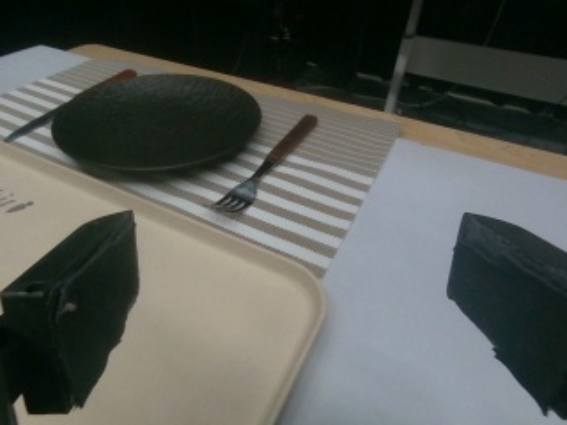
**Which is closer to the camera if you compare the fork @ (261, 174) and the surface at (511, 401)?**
the surface at (511, 401)

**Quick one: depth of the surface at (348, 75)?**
176.1 cm

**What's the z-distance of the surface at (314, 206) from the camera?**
32.7 cm

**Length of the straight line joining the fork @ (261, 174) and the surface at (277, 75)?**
169.4 cm

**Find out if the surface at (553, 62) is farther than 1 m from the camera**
yes

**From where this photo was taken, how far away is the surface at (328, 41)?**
184.6 cm

